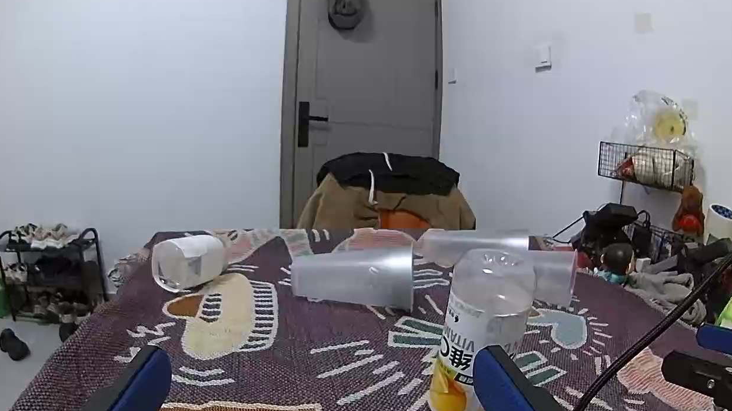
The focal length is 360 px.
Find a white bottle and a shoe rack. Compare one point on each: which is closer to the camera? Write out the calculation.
White bottle: pixel (188, 261), depth ≈ 43.9 cm
Shoe rack: pixel (49, 271), depth ≈ 152.5 cm
Compare the depths: 43.9 < 152.5
Closer to the camera: white bottle
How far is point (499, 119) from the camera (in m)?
1.38
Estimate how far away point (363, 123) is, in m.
1.84
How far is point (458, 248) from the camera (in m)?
0.59
